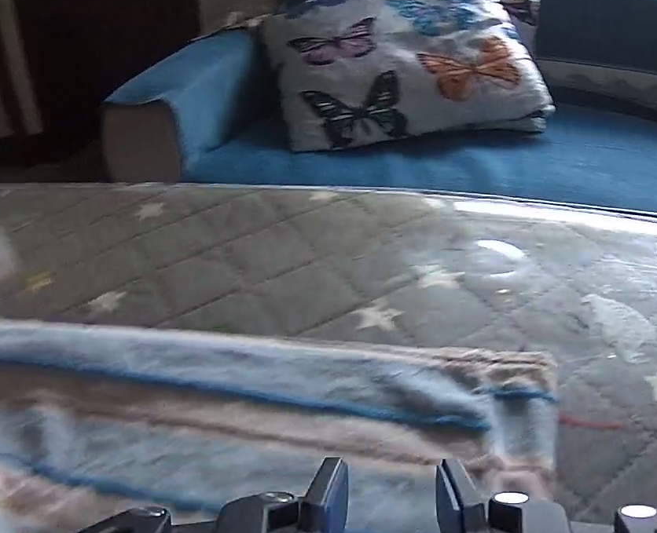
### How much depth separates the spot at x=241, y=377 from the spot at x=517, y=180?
It's 0.817 m farther away.

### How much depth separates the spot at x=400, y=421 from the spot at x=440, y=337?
It's 0.046 m farther away.

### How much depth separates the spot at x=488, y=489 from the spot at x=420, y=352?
It's 0.074 m farther away.

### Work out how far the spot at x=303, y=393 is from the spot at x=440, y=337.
I'd say 0.078 m.

